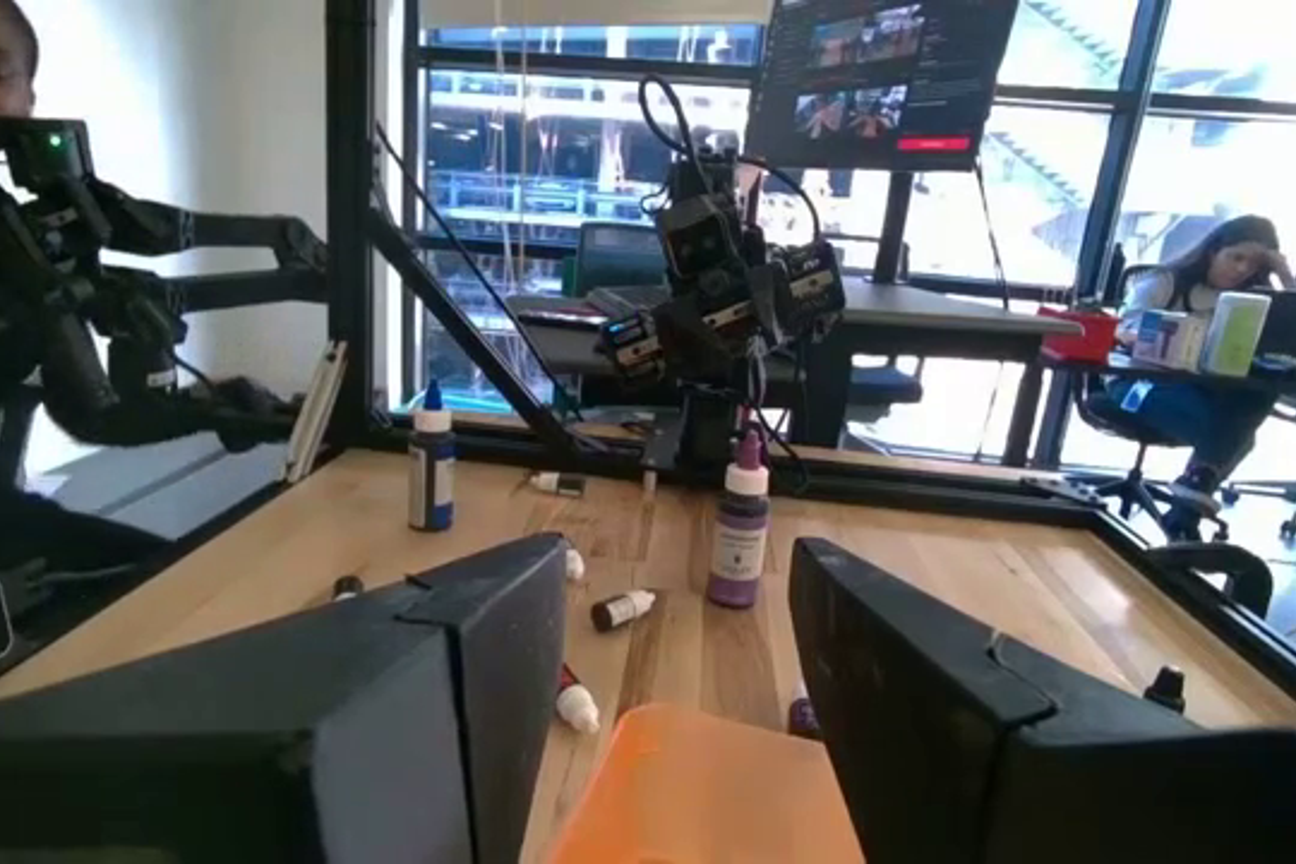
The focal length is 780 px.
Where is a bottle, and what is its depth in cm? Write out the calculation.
Location: (740, 529)
Opposite edges: (730, 606), (755, 431)
Size in pixels = √((755 − 730)² + (606 − 431)²) = 177 px
Physical size ≈ 12.1 cm
Depth = focal length × physical size ÷ size in pixels = 780 × 12.1 ÷ 177 = 53.3 cm
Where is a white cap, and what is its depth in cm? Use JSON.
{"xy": [577, 704], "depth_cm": 39.5}
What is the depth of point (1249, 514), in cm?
335.0
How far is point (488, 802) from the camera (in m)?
0.067
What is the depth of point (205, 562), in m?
0.534
